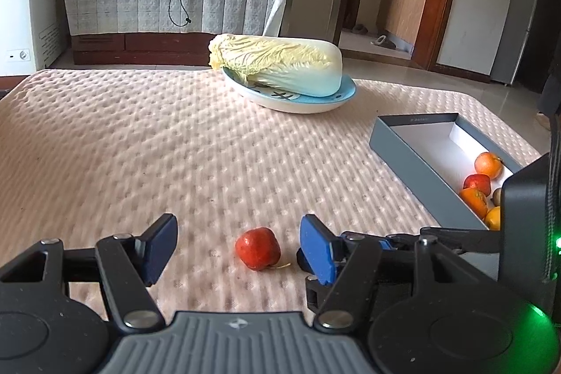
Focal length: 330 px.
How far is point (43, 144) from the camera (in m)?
0.324
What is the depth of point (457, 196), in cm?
25.8
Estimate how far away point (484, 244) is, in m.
0.157
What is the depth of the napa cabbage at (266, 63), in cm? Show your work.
Actual span ~ 19.6 cm
Endpoints: (209, 58), (342, 71)
Span in pixels = sqrt((342 - 209)**2 + (71 - 58)**2) = 134 px
Depth = focal length * actual span / span in pixels = 330 * 19.6 / 134 = 48.3 cm
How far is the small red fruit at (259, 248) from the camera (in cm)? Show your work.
Actual span ~ 3.1 cm
Endpoints: (237, 256), (278, 242)
Span in pixels = sqrt((278 - 237)**2 + (256 - 242)**2) = 43 px
Depth = focal length * actual span / span in pixels = 330 * 3.1 / 43 = 23.8 cm
